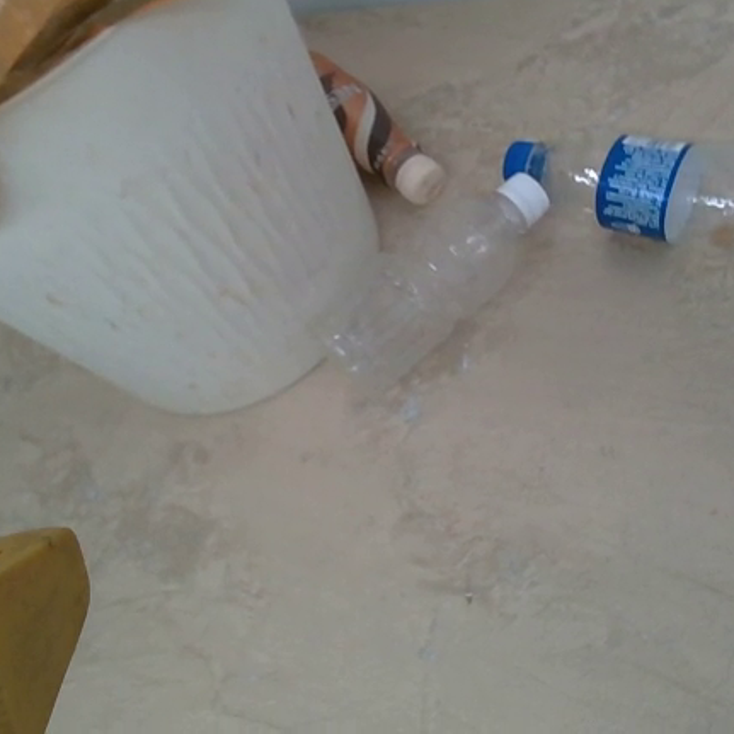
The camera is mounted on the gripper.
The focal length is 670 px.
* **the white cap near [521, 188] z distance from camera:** 40.5cm
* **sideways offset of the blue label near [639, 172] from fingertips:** 12.1cm to the right
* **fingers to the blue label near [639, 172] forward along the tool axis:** 30.1cm
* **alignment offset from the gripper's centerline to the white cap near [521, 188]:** 6.1cm to the right, 3.8cm down
